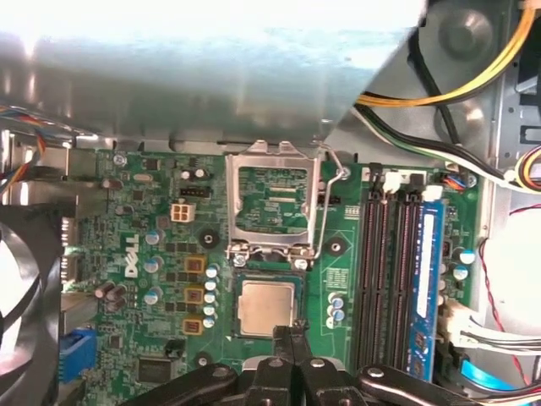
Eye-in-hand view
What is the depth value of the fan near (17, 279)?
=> 13.9 centimetres
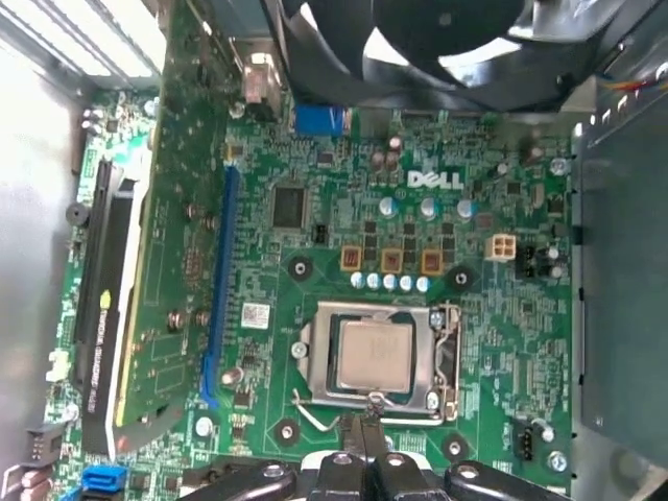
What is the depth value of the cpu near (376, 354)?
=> 18.4 centimetres
